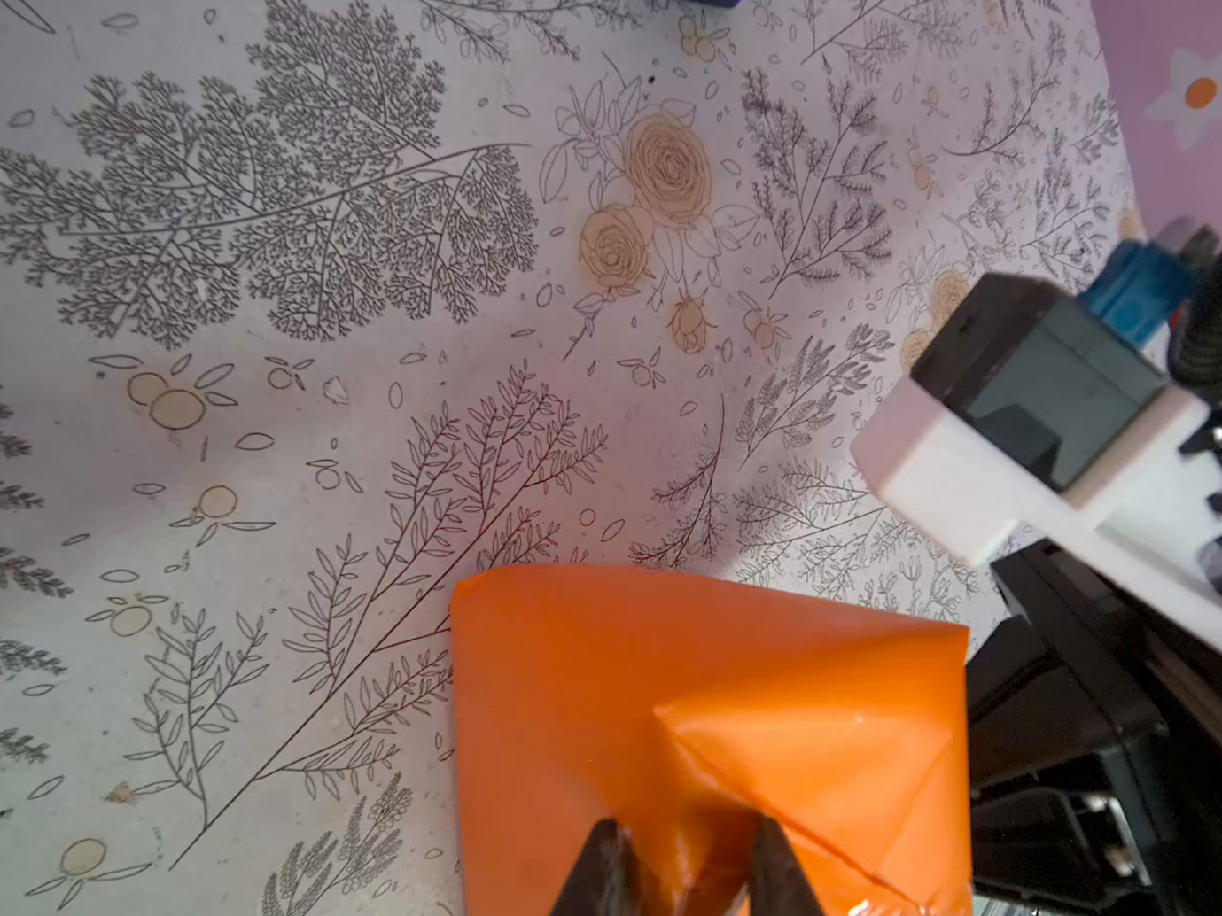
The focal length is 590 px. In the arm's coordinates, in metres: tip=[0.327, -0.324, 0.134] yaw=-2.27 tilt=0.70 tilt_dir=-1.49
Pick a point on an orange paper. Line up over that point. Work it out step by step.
Orange paper: at (674, 702)
Spot straight below the gripper: (683, 854)
Offset right in the image ≈ -0.003 m
Offset up in the image ≈ 0.024 m
Image right, in the arm's axes = (cos(yaw), sin(yaw)) = (cos(-2.27), sin(-2.27)) = (-0.644, -0.765)
Image up, in the arm's axes = (-sin(yaw), cos(yaw)) = (0.765, -0.644)
Move = offset right × image right + offset up × image up = -0.003 × (-0.644, -0.765) + 0.024 × (0.765, -0.644) = (0.020, -0.013) m
Target = tip + move = (0.327, -0.324) + (0.020, -0.013) = (0.347, -0.337) m
Length of the move = √(0.020² + (-0.013)²) = 0.024 m
Lined up to begin with (within 0.02 m)? 0.024 ≥ 0.02, so no
